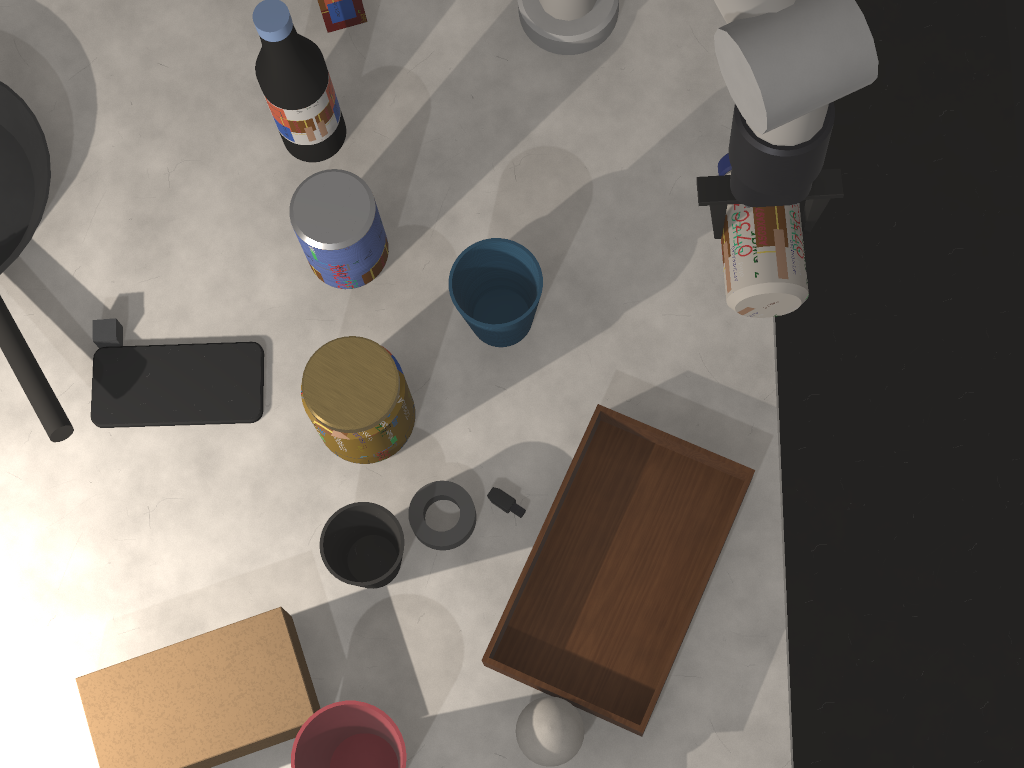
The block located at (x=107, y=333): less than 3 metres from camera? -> Yes.
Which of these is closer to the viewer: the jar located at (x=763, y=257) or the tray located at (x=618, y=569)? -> The jar.
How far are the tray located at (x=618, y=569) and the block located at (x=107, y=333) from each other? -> ~0.50 metres.
